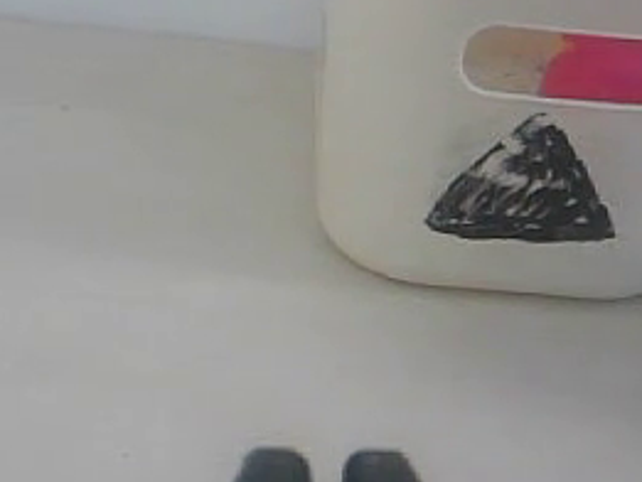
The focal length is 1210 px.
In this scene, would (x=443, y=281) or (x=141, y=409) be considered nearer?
(x=141, y=409)

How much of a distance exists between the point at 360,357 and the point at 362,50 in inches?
4.30

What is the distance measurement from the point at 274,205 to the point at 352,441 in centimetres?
14.7

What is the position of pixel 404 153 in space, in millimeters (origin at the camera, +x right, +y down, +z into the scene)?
(30, -32, 440)

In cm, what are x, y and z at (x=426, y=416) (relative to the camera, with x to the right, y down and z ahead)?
(3.6, 5.9, 40.5)

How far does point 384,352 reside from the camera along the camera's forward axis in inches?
17.02

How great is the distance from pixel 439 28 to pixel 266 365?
0.426ft

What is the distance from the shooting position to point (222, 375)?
413mm

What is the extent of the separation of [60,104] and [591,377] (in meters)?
0.28

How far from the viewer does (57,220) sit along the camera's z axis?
0.48 metres

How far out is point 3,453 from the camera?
37.1 cm

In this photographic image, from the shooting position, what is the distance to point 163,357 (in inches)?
16.41

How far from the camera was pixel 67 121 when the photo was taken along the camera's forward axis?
0.55 m

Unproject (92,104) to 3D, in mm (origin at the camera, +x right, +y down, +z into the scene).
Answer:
(-107, -64, 570)

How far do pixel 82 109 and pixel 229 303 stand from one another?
0.533ft

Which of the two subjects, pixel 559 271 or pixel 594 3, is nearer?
pixel 594 3

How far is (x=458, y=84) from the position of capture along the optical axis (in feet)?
1.38

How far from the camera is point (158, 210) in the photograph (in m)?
0.50

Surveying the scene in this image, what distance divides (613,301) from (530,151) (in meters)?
0.08

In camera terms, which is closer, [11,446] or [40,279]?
[11,446]

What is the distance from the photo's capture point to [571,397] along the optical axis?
16.61 inches
